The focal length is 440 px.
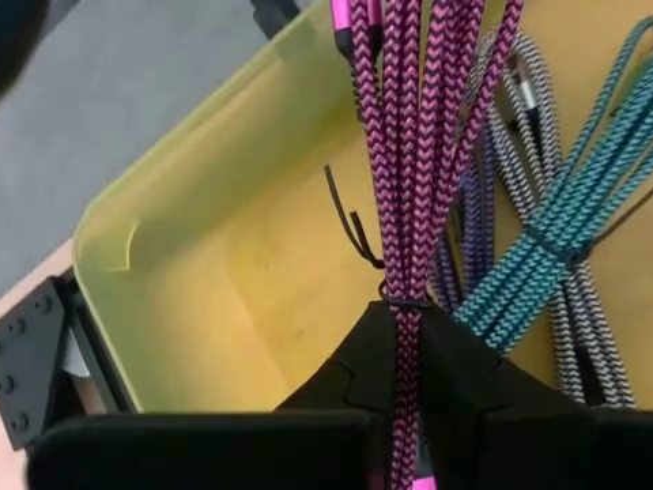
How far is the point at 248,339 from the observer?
194 millimetres

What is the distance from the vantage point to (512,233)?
15.4 cm

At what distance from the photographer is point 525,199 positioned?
0.478ft

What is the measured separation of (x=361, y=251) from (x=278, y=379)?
0.065m

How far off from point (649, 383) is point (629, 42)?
112 millimetres

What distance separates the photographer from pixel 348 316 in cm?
17.8

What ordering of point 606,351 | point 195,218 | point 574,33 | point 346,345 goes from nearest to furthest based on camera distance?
point 346,345 → point 606,351 → point 574,33 → point 195,218

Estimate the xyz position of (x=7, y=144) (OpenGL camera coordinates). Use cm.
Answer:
(-110.7, 34.8, -162.7)

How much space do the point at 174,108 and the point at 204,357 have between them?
51.85 inches

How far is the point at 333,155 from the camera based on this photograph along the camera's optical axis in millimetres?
184

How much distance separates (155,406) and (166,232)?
0.066 meters

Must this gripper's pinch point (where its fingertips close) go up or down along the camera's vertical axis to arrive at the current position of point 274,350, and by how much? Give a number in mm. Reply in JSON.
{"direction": "down", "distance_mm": 25}

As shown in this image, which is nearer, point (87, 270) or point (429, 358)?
point (429, 358)

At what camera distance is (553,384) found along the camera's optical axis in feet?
0.472

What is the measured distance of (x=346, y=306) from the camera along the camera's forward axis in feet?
0.588

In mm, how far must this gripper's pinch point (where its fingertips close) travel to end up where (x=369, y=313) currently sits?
16

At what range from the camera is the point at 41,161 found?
5.114 ft

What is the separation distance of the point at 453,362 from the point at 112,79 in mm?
1650

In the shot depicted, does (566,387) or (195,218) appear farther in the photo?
(195,218)

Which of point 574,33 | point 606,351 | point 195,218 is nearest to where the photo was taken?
point 606,351

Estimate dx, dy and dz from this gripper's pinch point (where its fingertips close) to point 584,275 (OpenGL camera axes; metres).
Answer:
(0.064, 0.010, -0.027)

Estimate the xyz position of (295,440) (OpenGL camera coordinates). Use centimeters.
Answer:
(-0.2, -1.6, -3.5)

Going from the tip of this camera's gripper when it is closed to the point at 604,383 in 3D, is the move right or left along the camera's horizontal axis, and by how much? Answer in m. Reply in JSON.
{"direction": "right", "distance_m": 0.066}

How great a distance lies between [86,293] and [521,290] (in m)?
0.140

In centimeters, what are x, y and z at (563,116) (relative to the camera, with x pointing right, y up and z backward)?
(8.6, 4.6, -15.2)

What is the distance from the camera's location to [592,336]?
0.131 meters
